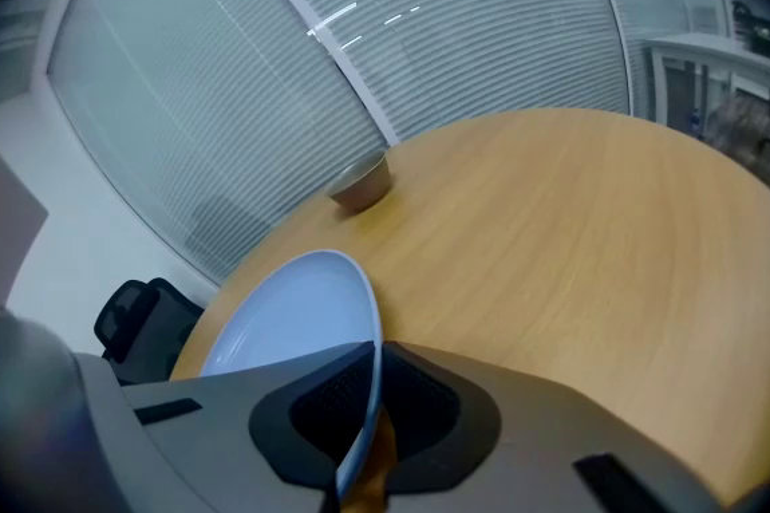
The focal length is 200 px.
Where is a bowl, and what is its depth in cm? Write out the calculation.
Location: (363, 184)
Edges: (339, 203), (386, 163)
Size in the image = √((386 − 339)² + (203 − 163)²) = 62 px
Physical size ≈ 8.6 cm
Distance = focal length × physical size ÷ size in the image = 200 × 8.6 ÷ 62 = 27.7 cm
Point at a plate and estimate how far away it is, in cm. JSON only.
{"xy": [315, 304], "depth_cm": 17.5}
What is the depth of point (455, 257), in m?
0.148
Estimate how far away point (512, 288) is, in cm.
10.7
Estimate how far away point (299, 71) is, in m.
0.423
